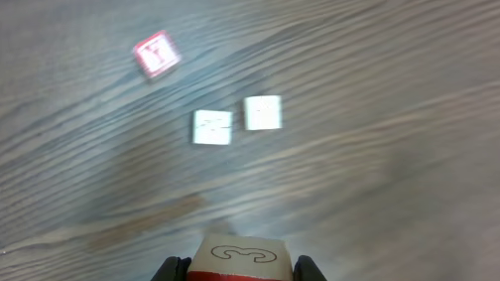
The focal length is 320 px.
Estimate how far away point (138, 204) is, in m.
0.315
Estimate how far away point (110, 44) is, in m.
0.295
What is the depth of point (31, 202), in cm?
29.6
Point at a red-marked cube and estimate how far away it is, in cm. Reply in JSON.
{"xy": [240, 269], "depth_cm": 8.1}
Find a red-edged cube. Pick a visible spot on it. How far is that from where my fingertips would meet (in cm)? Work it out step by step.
Where the fingertips would meet: pixel (226, 275), depth ~ 9.5 cm
Red-edged cube: pixel (156, 53), depth ~ 27.5 cm
Forward = object depth - fingertip depth = 27.5 - 9.5 = 18.0 cm
Right of the fingertips ~ -6.2 cm
Down from the fingertips ~ -12.7 cm
Distance = sqrt(forward**2 + right**2 + down**2) = sqrt(18.0**2 + (-6.2)**2 + (-12.7)**2) = 22.9 cm
